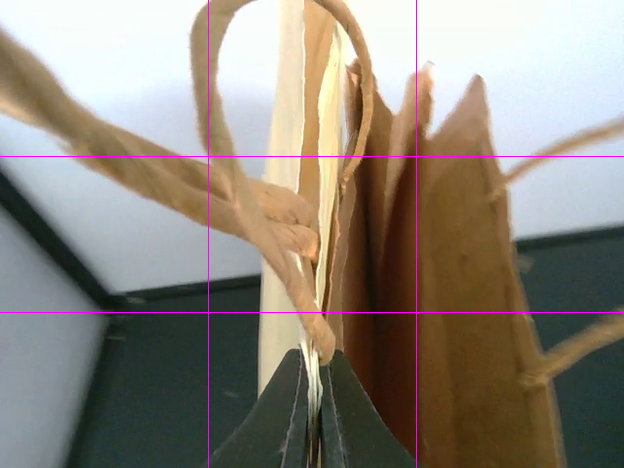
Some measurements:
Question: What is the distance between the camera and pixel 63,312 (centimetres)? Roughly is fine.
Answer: 60

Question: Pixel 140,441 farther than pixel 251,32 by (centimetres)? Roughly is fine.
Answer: 11

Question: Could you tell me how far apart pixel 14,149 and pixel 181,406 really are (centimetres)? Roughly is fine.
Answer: 40

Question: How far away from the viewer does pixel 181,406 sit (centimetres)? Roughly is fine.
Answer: 54

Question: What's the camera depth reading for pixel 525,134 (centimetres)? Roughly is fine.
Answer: 53

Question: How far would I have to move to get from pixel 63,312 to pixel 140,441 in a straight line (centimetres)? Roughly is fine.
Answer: 24

